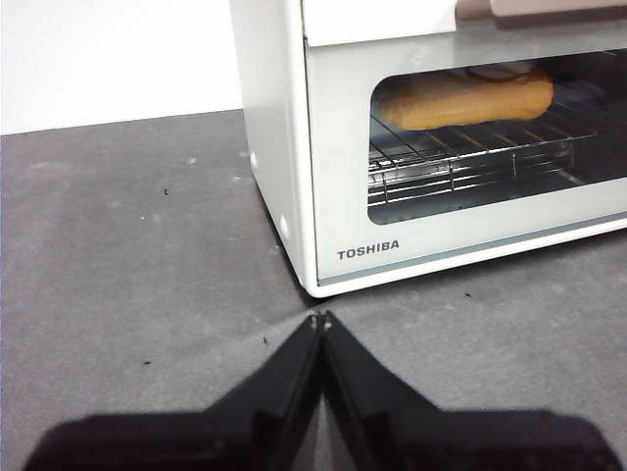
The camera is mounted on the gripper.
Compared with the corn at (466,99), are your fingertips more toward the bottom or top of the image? bottom
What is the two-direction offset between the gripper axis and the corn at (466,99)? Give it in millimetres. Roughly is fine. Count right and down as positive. [+108, -50]
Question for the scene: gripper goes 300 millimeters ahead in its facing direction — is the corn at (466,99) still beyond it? no
